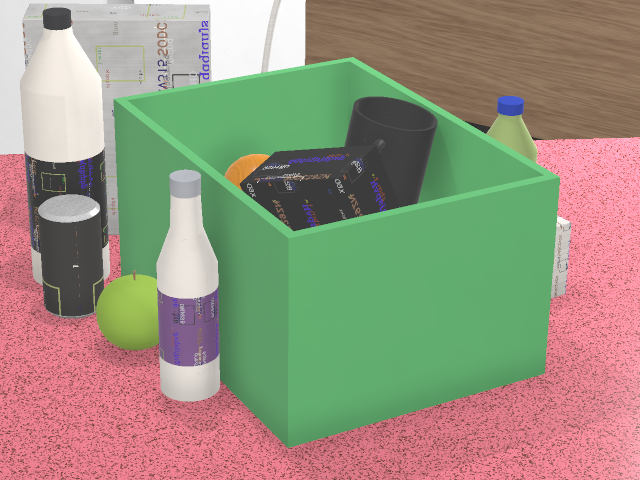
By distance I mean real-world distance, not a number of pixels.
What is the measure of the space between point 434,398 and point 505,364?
0.282 ft

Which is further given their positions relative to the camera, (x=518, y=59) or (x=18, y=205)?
(x=518, y=59)

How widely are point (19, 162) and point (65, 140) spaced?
0.427m

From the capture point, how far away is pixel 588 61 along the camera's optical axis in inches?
180.94

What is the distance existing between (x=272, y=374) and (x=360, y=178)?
21.9cm

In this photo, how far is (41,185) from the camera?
182.7cm

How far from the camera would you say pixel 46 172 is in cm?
181.7

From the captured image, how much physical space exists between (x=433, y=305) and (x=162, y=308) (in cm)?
26.4

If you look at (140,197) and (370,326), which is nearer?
(370,326)

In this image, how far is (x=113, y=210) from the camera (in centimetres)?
199.3

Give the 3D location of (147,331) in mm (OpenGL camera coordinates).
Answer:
(-177, -94, -1714)

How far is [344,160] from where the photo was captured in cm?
166.5

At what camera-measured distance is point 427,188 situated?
1.827 meters

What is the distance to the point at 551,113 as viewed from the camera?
4719 mm

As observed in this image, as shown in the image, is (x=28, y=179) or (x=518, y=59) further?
(x=518, y=59)

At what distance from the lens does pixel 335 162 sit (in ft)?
5.475

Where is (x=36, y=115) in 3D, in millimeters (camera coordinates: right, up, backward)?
(-304, 134, -1792)
